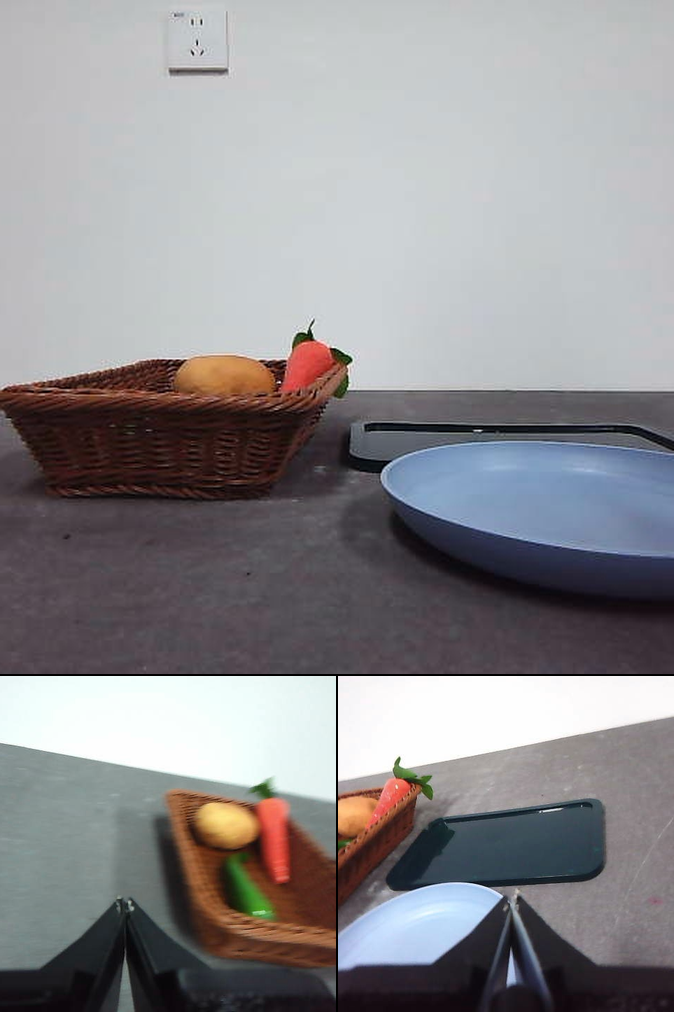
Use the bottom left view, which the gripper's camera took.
fingertip offset to the basket at (x=231, y=936) = 0.087 m right, 0.090 m down and 0.103 m forward
